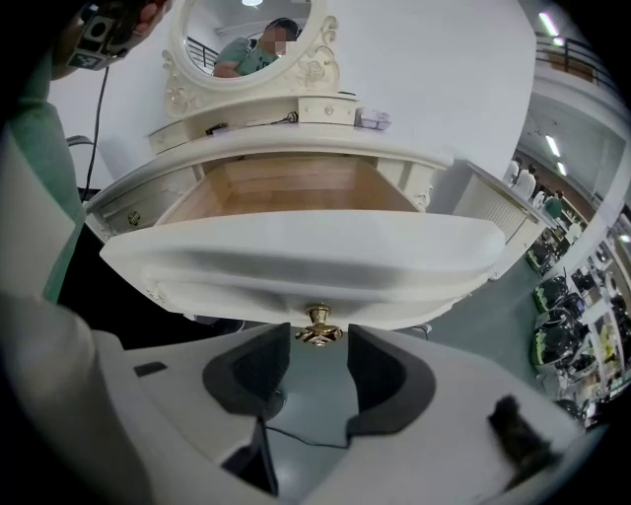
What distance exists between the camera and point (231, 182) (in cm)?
30.1

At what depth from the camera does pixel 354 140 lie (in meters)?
0.179

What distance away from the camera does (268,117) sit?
39.1cm

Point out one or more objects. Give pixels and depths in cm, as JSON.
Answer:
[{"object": "little gold knob", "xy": [317, 334], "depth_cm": 9.6}]

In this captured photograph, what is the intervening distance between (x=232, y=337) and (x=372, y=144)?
0.874ft

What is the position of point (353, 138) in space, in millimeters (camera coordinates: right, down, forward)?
(51, -162, 178)

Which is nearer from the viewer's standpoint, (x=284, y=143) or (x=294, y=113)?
(x=284, y=143)

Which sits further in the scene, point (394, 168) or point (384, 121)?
point (384, 121)

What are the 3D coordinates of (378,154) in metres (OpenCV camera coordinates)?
(0.093, -0.150, 0.195)

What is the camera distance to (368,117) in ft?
1.133

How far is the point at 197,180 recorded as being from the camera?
22.3 cm

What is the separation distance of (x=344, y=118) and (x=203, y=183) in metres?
0.434

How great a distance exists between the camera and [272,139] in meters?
0.175

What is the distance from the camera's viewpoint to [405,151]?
0.193m

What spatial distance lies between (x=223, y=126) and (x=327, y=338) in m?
0.662

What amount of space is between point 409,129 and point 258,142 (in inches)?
27.14

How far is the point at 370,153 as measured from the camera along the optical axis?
19.3 cm

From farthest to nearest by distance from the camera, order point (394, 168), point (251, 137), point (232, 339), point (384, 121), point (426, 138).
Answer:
1. point (426, 138)
2. point (384, 121)
3. point (394, 168)
4. point (251, 137)
5. point (232, 339)
